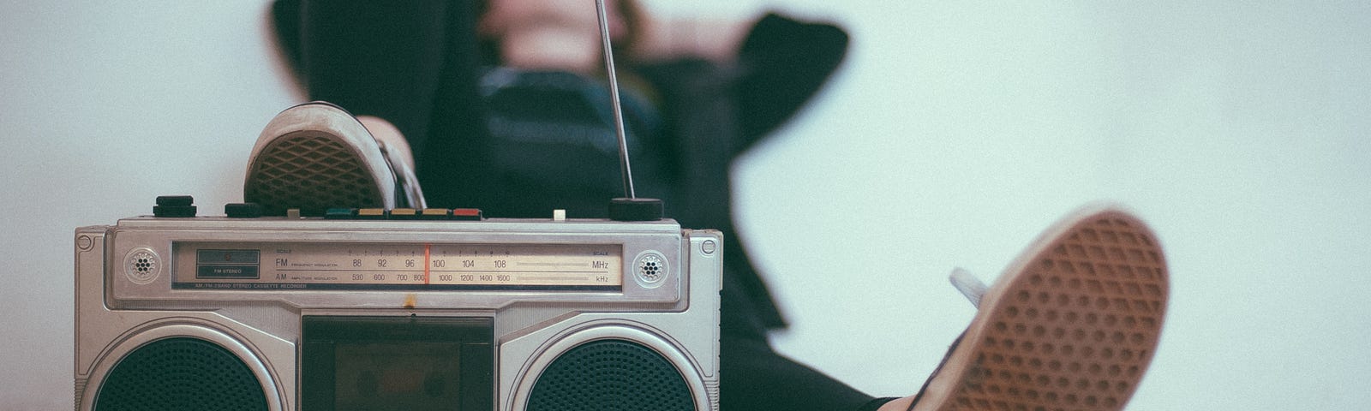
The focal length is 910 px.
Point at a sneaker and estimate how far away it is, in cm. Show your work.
Location: (326, 164)
Endpoints: (251, 157), (413, 175)
Size in the image = √((413 − 251)² + (175 − 157)²) = 163 px
Actual size ≈ 12.0 cm
Distance from the camera = focal length × actual size / size in the image = 910 × 12.0 / 163 = 67.0 cm
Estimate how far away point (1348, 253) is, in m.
0.942
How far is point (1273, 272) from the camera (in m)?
0.946
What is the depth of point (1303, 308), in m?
0.943
